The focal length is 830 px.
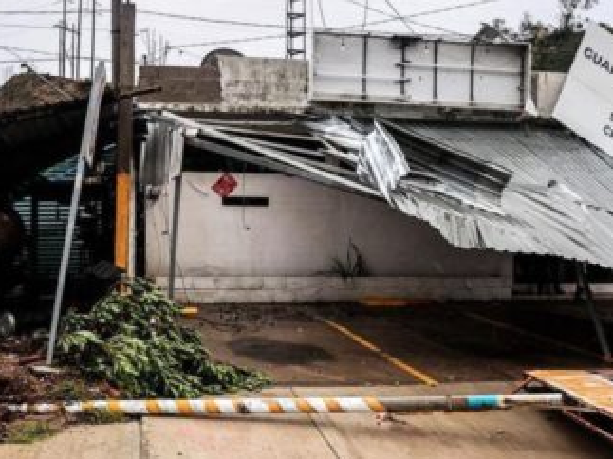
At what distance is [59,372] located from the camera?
25.5 ft

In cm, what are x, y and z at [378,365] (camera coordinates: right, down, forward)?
(84, 157, 972)

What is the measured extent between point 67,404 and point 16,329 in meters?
4.29

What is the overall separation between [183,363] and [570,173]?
767 centimetres

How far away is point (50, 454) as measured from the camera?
20.1 ft

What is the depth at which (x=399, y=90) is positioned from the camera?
1488cm

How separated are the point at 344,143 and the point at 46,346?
210 inches

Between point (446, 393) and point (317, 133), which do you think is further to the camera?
point (317, 133)

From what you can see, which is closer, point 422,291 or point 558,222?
point 558,222

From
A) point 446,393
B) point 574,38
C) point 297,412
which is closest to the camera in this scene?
point 297,412

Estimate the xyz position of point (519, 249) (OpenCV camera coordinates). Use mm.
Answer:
(2246, 208, 8706)

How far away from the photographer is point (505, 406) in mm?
6561

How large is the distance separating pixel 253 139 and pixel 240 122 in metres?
0.87

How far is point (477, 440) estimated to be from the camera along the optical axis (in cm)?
698

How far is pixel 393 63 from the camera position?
1485 centimetres

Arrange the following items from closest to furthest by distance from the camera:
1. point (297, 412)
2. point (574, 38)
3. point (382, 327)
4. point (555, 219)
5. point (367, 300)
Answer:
point (297, 412) < point (555, 219) < point (382, 327) < point (367, 300) < point (574, 38)

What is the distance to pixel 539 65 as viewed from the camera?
1481 inches

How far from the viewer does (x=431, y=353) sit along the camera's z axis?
1049 cm

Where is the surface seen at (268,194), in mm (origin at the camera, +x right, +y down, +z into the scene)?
(-679, -639, 14990)

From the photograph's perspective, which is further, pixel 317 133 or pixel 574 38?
pixel 574 38

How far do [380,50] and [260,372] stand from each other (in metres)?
7.69

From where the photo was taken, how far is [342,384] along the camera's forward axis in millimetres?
8712

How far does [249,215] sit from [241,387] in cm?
690
